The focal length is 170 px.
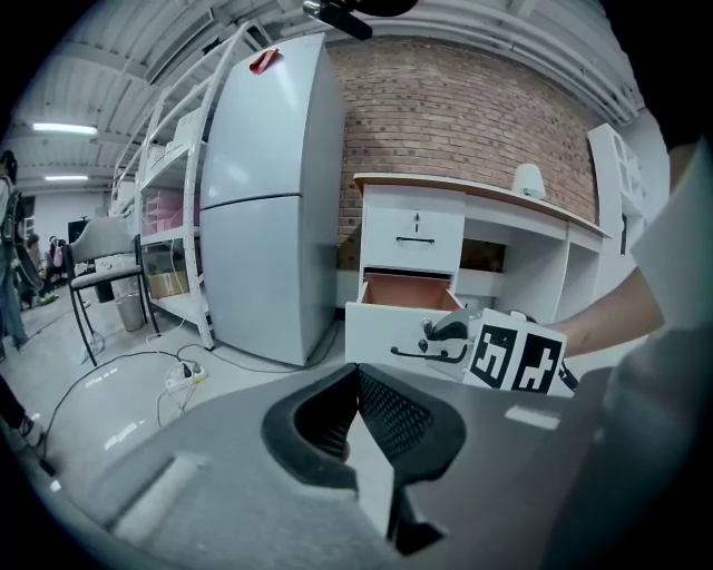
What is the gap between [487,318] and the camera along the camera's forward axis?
0.473ft

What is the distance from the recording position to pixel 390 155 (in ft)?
3.04

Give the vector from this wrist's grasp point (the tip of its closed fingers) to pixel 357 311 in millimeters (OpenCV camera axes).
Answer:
(-8, -1, 202)

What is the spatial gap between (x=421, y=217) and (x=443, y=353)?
383mm

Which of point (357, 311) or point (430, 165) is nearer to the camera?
point (357, 311)

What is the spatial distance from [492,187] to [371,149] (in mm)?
865

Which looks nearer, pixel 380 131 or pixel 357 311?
pixel 357 311

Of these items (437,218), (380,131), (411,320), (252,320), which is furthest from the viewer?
(380,131)

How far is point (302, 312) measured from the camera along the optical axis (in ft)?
1.99

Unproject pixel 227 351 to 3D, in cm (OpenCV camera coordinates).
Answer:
(-66.1, 34.9, 71.0)

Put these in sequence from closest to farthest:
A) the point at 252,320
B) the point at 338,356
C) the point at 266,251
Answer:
the point at 266,251
the point at 252,320
the point at 338,356

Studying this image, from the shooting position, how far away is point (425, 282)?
563 mm

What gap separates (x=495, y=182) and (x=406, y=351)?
1273 millimetres

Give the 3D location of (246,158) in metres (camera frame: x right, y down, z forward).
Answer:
(-0.404, -0.460, 0.472)

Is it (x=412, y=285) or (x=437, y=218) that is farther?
(x=412, y=285)

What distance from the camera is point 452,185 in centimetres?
41.9

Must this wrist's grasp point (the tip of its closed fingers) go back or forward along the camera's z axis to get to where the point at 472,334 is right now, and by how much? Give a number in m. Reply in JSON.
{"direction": "forward", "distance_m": 0.053}

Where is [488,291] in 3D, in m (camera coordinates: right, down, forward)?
(0.826, 0.048, 0.904)

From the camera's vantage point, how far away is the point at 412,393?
67 mm

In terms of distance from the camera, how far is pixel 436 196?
468 mm

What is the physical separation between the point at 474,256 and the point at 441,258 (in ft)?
2.25

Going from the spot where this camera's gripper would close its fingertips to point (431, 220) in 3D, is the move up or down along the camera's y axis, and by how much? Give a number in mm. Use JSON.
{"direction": "up", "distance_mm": 244}

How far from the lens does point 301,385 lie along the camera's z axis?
7.5 centimetres

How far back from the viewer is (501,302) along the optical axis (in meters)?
0.87

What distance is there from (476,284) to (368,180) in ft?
2.90

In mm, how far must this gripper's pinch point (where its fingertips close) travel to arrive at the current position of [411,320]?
211

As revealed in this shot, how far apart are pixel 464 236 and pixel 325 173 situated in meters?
0.80
